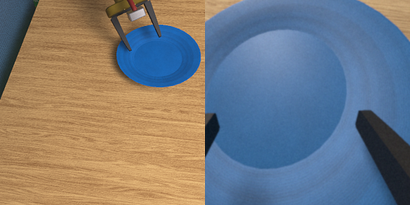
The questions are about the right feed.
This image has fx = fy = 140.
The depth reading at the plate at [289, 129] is 5.0 in.
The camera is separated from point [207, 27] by 5.8 in.
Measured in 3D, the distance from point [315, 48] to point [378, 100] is 3.0 in.
